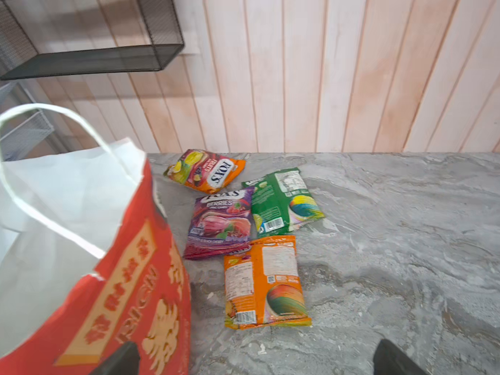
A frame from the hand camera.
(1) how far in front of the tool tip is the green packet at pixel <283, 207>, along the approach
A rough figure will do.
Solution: 38 cm
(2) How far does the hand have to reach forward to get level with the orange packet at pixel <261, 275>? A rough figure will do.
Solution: 25 cm
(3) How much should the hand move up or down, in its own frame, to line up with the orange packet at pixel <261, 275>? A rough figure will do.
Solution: down 17 cm
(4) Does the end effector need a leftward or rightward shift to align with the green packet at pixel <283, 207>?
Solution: right
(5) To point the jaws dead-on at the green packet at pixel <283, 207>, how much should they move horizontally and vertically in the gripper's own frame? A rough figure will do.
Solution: right 6 cm; down 12 cm
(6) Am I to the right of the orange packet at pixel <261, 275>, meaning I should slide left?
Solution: no
